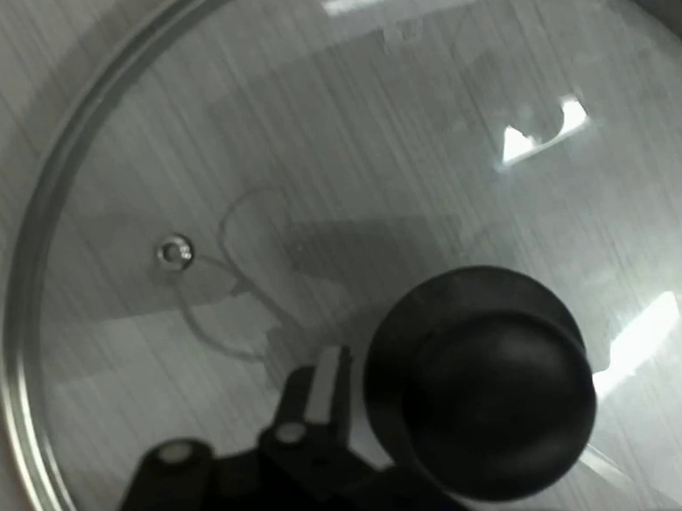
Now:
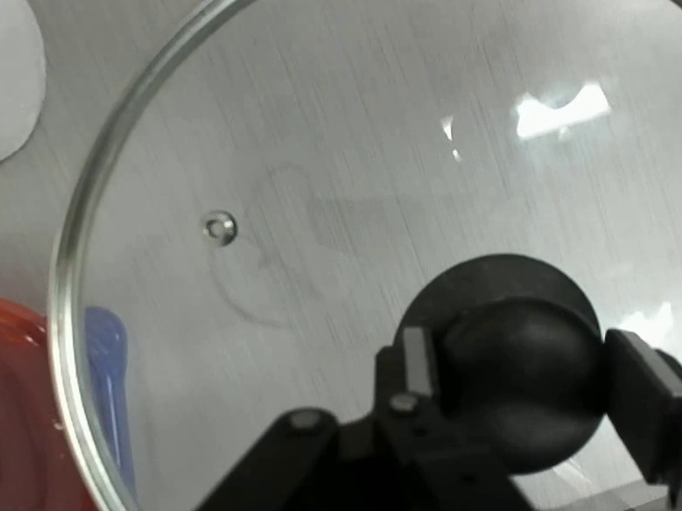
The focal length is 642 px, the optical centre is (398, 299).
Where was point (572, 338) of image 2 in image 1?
moved
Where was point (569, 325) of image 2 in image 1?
moved
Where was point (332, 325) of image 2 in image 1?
out of view
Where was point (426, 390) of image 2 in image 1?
on the gripper
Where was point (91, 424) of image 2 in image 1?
moved
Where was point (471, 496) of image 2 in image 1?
on the gripper
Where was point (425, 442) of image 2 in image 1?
on the gripper
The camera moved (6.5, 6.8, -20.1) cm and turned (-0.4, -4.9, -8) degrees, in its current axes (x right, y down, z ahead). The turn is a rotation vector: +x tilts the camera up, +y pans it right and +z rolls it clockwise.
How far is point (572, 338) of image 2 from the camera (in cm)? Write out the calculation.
Match in image 1: it moved, so can't triangulate
Depth ≈ 15.0 cm
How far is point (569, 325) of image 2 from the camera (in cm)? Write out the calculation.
Match in image 1: it moved, so can't triangulate
Depth ≈ 15.1 cm
